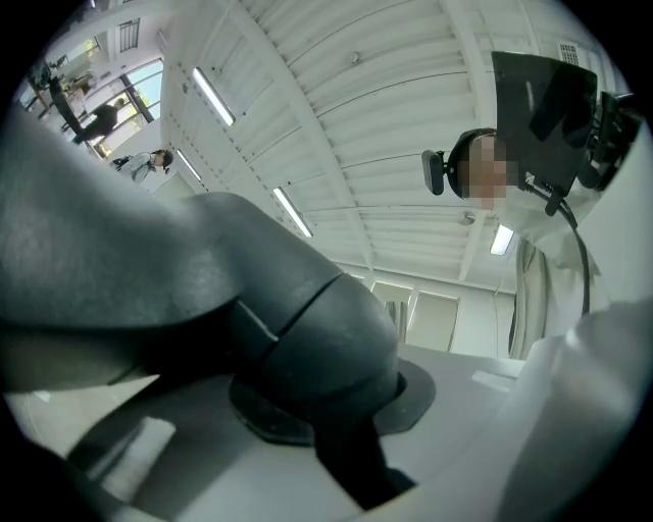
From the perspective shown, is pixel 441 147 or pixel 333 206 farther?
pixel 333 206

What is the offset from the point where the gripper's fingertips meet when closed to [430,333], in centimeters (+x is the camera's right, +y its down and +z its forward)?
(179.7, 125.1, 208.4)

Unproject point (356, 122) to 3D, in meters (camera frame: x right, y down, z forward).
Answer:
(0.338, -1.464, 1.322)

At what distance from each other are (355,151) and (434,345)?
10.271ft

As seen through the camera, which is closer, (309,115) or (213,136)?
(309,115)

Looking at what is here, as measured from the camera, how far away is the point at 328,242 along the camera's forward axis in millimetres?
3600

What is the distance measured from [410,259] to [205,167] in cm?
592.4

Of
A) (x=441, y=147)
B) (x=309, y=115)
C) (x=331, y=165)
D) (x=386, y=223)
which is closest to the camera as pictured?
(x=441, y=147)

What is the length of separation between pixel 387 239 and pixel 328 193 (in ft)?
4.179

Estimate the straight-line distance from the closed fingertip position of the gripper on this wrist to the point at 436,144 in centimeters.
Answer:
187.3

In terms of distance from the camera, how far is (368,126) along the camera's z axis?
1.306 metres

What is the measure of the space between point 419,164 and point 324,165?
1150 millimetres

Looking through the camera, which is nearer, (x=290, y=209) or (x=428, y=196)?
(x=428, y=196)

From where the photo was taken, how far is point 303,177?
2.343 meters

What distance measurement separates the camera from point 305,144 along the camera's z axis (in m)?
1.805

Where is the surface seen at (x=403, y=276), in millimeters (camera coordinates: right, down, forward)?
(1635, 385, 2996)

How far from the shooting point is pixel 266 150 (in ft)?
7.143

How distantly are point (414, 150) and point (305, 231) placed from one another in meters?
2.242

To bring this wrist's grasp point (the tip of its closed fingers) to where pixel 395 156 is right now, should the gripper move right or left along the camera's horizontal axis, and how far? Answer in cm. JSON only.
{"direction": "right", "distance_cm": 76.8}

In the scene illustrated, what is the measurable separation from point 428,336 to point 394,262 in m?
1.515

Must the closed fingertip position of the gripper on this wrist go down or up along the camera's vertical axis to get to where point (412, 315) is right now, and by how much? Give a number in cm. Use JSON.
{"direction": "down", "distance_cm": 100.5}

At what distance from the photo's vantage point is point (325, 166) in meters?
1.842

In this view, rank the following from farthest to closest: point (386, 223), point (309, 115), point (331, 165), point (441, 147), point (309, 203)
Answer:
point (309, 203)
point (386, 223)
point (331, 165)
point (309, 115)
point (441, 147)

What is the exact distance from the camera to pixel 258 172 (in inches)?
108.10

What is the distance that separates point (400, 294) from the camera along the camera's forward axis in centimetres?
285.5

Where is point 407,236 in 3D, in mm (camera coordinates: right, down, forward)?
(1308, -357, 2260)

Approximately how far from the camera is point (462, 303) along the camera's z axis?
83.06 inches
